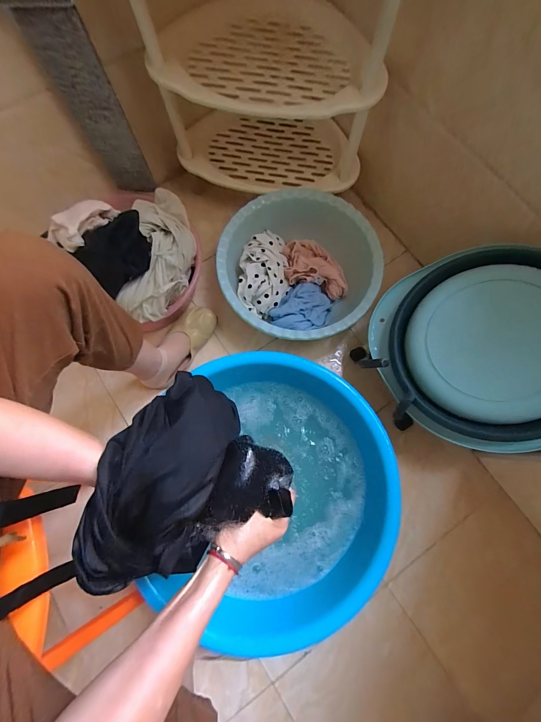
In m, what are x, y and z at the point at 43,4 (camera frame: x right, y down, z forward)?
(-0.351, -0.552, 0.485)

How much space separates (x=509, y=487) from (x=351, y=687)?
528 mm

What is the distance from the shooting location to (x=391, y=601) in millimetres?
619

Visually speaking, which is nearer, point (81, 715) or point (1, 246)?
point (81, 715)

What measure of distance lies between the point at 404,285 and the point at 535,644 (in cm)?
76.8

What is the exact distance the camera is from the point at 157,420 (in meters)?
0.340

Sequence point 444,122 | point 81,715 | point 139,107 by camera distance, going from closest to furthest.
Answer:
1. point 81,715
2. point 444,122
3. point 139,107

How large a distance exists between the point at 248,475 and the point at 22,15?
796 mm

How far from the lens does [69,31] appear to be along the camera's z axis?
0.517 meters

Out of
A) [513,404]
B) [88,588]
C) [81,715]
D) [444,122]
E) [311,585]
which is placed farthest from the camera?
[444,122]

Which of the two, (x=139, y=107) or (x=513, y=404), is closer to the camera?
(x=513, y=404)

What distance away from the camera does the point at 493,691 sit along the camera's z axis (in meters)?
0.560

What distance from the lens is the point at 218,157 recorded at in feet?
2.769

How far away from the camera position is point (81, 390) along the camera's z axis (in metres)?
0.757

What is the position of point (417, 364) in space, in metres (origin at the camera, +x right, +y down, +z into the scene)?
(0.283, 0.009, 0.565)

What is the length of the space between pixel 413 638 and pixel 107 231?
3.413 feet

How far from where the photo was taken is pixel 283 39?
0.667m

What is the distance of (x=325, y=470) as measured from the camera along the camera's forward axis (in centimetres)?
61.6

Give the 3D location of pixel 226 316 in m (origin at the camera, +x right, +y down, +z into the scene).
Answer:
(-0.115, -0.116, 0.801)

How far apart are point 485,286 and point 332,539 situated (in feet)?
1.813

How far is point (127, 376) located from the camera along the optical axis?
770 millimetres

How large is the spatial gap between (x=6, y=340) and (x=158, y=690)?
35.6 centimetres

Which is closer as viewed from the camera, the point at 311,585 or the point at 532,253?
the point at 532,253
